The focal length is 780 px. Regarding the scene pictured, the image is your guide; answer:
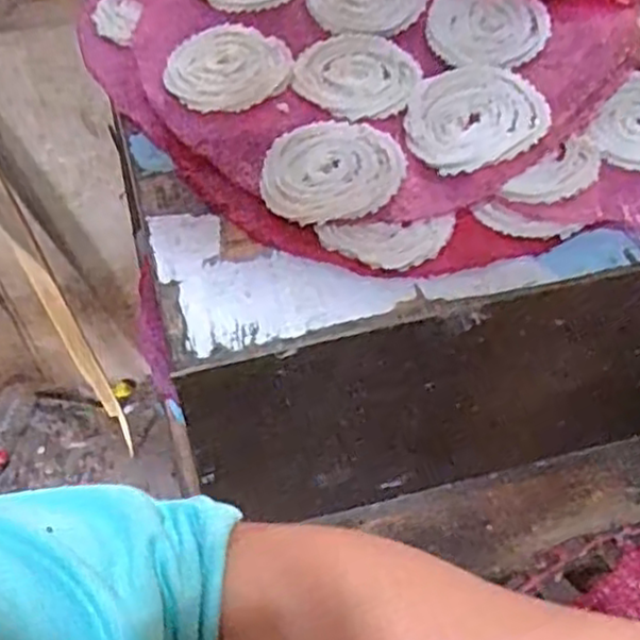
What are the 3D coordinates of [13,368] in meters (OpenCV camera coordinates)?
(-0.575, 0.093, 1.451)

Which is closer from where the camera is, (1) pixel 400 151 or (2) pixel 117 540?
(2) pixel 117 540

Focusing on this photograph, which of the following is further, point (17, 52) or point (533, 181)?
point (17, 52)

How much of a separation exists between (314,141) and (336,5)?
5.06 inches

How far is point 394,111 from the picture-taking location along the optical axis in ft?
1.670

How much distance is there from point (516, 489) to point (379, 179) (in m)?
0.304

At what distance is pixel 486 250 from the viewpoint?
0.457 meters

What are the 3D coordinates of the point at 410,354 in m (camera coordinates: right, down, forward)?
(0.053, 0.021, 0.452)

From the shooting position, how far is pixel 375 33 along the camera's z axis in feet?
1.812

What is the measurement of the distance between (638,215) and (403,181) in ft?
0.464

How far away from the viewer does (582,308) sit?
1.529 ft

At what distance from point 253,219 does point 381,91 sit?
0.413 ft

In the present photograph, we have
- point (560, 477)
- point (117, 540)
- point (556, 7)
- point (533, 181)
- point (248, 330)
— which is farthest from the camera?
point (560, 477)

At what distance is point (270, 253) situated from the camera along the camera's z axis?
0.460 metres

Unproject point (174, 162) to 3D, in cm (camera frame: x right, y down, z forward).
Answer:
(-9.1, -9.8, 49.5)

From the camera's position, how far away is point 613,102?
1.676 ft

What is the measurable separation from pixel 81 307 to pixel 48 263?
0.118 m

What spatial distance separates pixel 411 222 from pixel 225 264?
11.2cm

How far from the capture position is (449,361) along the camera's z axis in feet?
1.540

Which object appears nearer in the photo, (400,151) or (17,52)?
(400,151)

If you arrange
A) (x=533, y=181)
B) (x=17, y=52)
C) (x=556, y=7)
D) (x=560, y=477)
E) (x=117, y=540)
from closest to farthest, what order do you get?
(x=117, y=540), (x=533, y=181), (x=556, y=7), (x=560, y=477), (x=17, y=52)

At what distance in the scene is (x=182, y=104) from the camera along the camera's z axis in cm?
51.8

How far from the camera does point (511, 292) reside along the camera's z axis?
0.441 m
